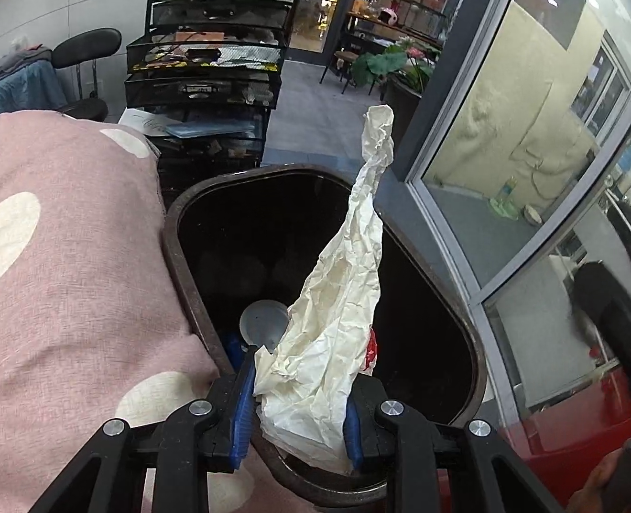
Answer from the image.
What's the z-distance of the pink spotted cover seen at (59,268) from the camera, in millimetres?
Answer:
112 millimetres.
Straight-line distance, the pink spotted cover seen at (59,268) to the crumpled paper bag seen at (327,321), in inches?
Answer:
5.5 inches.
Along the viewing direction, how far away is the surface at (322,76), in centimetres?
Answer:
315.2 centimetres.
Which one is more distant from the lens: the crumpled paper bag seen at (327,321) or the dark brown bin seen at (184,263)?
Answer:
The dark brown bin.
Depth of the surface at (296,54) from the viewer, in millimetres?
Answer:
3385 millimetres.
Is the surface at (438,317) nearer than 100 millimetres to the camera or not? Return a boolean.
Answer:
False
